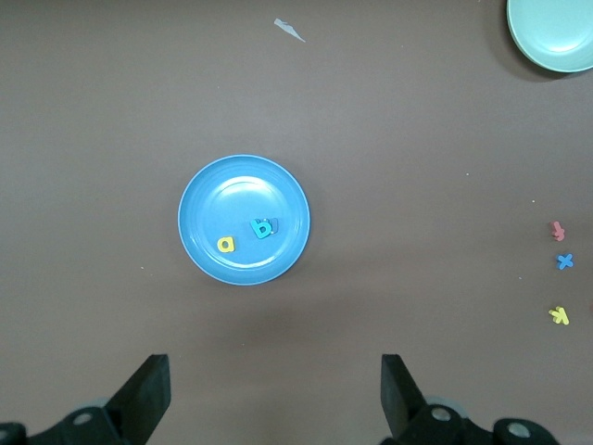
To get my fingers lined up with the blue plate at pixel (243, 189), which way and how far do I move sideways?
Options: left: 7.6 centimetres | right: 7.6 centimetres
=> left: 7.6 centimetres
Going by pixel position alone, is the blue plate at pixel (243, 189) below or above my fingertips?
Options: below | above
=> above
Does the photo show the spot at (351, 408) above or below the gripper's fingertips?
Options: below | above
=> below
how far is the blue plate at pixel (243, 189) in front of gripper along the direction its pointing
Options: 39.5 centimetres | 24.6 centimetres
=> 39.5 centimetres
